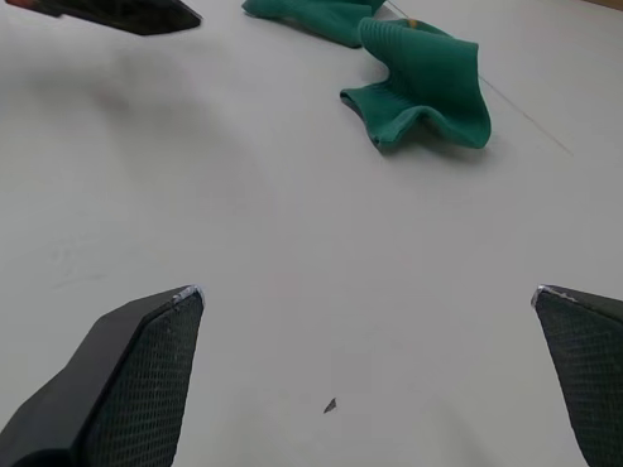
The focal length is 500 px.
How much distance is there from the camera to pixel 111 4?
10.91 inches

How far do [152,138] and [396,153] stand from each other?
14.6cm

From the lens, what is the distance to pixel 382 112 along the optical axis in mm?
328

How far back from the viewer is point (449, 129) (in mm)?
299

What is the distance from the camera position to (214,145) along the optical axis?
0.967 feet

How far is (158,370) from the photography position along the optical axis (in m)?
0.078

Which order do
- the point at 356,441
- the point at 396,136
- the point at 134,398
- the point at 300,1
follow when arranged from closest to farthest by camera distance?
the point at 134,398 < the point at 356,441 < the point at 396,136 < the point at 300,1

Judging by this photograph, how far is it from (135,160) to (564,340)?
0.246 m

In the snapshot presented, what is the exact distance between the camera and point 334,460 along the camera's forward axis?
17.1 cm

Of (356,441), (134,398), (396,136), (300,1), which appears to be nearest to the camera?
(134,398)

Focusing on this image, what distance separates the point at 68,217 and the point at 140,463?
0.205 meters

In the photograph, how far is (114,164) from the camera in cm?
27.7

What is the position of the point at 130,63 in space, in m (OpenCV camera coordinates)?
(-0.123, -0.116, 0.345)

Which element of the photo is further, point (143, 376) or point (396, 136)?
point (396, 136)

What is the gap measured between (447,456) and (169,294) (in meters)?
0.132

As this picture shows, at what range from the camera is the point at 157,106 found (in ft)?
1.034

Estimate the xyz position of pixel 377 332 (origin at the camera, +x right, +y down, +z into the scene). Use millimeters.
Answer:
(28, 43, 213)

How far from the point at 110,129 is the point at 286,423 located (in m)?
0.207

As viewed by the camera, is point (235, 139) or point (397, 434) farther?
point (235, 139)

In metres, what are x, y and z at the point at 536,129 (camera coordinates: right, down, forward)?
(0.158, -0.073, 0.343)

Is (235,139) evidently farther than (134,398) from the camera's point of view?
Yes

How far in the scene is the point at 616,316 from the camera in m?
0.075

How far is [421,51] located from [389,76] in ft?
0.133
